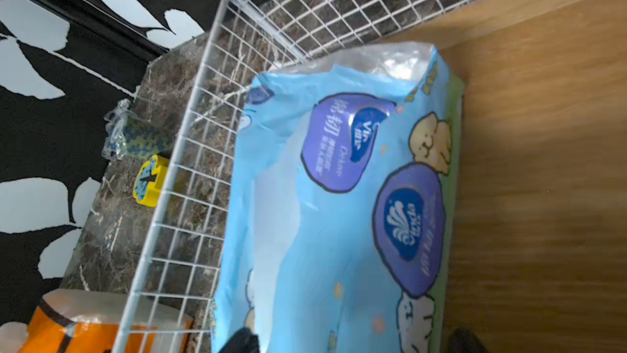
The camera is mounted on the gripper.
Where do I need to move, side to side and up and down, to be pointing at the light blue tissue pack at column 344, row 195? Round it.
Left 0 centimetres, up 2 centimetres.

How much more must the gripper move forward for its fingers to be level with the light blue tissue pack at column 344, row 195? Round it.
4 centimetres.

